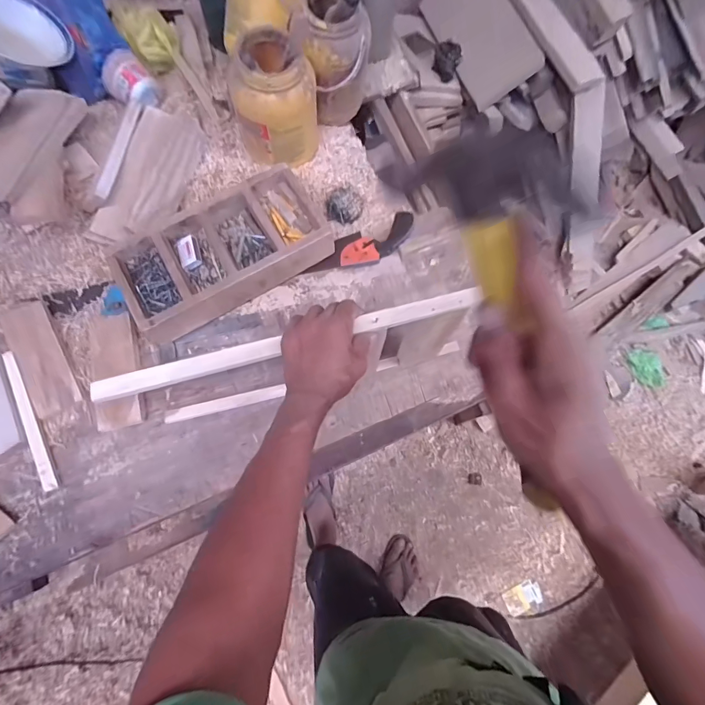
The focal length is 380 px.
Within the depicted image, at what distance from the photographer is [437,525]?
1.351 meters

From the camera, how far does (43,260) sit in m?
0.729

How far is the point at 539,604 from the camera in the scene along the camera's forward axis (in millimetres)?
1288

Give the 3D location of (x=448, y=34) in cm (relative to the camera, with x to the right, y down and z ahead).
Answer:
(27.6, -91.1, 108.0)

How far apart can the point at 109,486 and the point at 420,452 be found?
3.362 feet

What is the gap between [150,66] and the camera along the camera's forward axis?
2.691 ft

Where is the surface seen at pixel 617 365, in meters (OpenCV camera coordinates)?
(1.007, 0.051, 1.429)

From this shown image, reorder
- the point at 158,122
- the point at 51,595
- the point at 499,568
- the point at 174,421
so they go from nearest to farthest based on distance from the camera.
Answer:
the point at 174,421 → the point at 158,122 → the point at 51,595 → the point at 499,568

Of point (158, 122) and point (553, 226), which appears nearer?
point (158, 122)

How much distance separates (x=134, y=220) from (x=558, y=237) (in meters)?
1.438

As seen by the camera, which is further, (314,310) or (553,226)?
(553,226)

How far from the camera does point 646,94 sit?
3.588ft

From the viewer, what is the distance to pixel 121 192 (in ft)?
2.337

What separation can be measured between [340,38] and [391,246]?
0.384 metres

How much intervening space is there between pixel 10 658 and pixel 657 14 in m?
2.295

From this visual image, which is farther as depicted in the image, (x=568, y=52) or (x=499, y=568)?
(x=499, y=568)

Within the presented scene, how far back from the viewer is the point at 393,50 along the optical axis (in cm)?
90.6

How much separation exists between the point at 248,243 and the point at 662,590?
2.412 ft

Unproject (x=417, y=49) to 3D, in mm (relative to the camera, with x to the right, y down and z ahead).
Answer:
(196, -912, 1133)

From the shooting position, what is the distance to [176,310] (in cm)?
63.3

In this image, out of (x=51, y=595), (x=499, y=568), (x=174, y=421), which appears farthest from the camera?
(x=499, y=568)

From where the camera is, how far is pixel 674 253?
148.4 centimetres

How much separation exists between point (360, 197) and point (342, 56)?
0.252 m
